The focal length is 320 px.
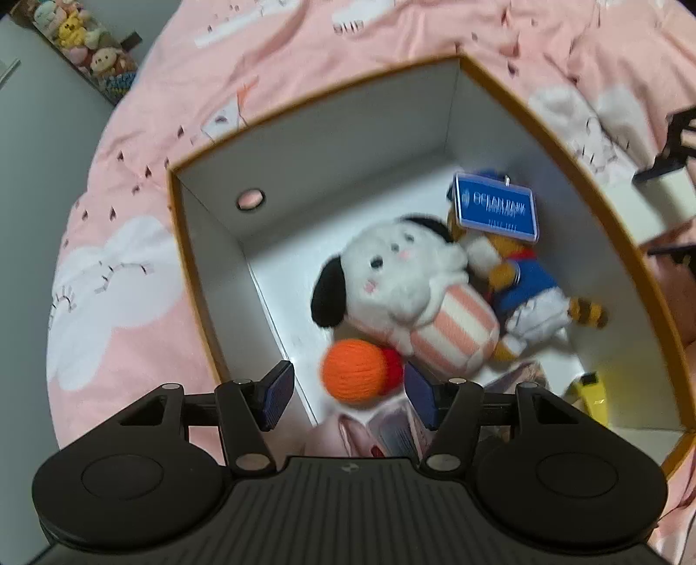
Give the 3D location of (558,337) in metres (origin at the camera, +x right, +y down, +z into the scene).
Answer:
(0.162, 0.037, 0.213)

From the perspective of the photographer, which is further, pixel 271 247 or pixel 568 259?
pixel 271 247

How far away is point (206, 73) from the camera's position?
34.5cm

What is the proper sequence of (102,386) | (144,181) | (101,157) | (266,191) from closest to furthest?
(102,386), (266,191), (144,181), (101,157)

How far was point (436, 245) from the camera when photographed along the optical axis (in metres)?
0.19

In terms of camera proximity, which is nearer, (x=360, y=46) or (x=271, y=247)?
(x=271, y=247)

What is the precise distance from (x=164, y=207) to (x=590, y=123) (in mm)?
420

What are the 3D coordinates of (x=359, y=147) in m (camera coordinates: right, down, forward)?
(0.007, -0.108, 0.229)

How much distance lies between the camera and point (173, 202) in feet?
0.53

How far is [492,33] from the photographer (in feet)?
0.84

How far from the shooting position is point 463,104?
20.3 centimetres

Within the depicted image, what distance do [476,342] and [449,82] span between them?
18.1 cm

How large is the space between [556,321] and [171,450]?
201mm

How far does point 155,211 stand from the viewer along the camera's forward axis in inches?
10.31

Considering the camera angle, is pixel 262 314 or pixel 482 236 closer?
pixel 482 236

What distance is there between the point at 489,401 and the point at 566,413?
0.03 m

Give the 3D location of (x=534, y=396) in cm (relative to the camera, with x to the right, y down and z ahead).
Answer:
(5.5, 3.2, 8.2)

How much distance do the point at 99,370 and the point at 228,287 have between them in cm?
11.2

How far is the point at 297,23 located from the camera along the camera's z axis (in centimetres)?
35.1

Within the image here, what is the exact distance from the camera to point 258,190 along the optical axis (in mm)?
225

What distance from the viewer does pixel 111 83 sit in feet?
3.75

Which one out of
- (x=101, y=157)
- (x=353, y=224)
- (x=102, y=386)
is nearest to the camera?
(x=102, y=386)

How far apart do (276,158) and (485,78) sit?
151 millimetres
